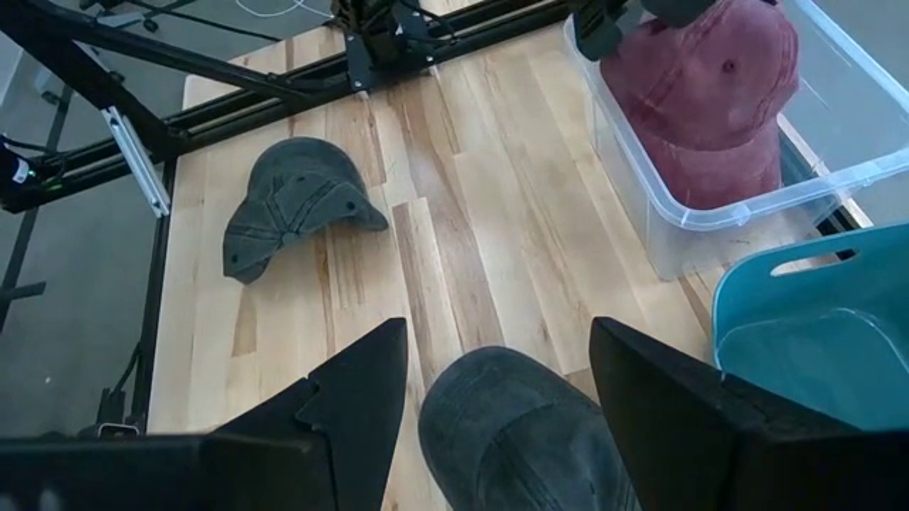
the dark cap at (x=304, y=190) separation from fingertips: 16.6 in
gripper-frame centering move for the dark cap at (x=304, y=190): 7.0 in left, 2.0 in down
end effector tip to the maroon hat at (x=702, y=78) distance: 12.7 in
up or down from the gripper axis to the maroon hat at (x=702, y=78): Up
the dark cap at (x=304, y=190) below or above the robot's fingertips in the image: Above
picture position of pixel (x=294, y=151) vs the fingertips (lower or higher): Higher
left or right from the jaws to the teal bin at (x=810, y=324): Right
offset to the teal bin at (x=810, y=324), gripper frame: 11.6 in right, 5.5 in down, 10.1 in forward
